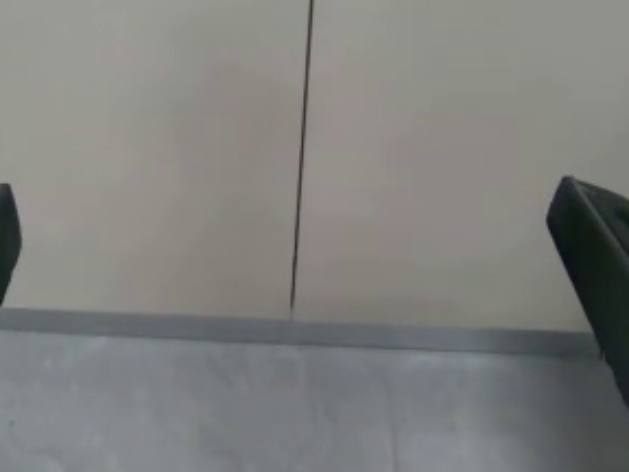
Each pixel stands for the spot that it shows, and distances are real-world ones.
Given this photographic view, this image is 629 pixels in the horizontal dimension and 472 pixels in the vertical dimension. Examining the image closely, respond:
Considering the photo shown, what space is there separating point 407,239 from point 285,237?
0.13 m

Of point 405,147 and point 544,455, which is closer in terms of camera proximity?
point 405,147

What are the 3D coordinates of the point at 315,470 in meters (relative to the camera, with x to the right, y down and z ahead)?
(-0.001, 0.274, 0.832)

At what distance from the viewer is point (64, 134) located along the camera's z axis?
65.2 cm

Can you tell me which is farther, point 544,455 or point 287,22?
point 544,455

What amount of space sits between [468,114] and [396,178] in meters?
0.09

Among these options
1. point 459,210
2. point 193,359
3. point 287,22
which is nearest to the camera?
point 287,22

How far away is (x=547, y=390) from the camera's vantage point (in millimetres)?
936

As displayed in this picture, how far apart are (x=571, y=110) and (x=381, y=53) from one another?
0.585 feet

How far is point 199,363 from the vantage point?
0.93 meters

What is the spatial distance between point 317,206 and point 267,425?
0.31 meters

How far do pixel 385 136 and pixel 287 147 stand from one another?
3.58 inches

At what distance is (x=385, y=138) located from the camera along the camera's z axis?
0.67 metres

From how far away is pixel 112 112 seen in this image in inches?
25.09

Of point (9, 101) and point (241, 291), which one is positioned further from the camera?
point (241, 291)

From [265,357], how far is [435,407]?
226 millimetres

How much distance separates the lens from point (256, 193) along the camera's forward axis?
710 mm

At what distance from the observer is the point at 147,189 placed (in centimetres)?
70.3

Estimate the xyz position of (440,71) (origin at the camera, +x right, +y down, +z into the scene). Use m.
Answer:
(0.104, -0.139, 0.620)

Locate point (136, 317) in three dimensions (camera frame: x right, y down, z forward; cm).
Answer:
(-23.8, 11.0, 93.2)

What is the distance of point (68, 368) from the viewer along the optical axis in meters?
0.91

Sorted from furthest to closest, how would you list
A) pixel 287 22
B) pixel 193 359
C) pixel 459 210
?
pixel 193 359 → pixel 459 210 → pixel 287 22

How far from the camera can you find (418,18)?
585 mm
